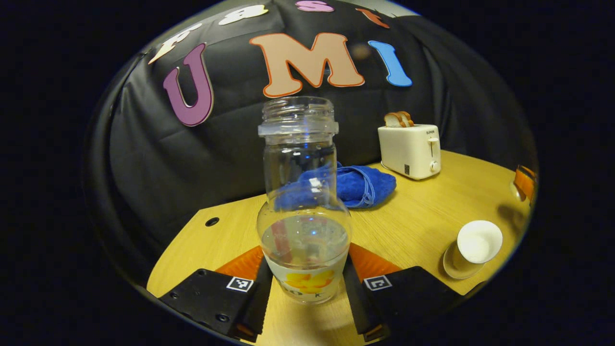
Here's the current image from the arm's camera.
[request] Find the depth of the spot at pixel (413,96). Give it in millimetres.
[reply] Around 428 mm
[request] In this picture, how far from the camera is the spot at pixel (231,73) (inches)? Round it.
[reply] Around 13 in
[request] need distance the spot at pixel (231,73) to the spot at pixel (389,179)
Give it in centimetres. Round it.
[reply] Around 55 cm
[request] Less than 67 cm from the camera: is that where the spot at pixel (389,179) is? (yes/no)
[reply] Yes
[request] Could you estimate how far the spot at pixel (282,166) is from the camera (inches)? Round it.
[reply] Around 3 in
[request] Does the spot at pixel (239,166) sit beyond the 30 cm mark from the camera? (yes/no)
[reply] Yes
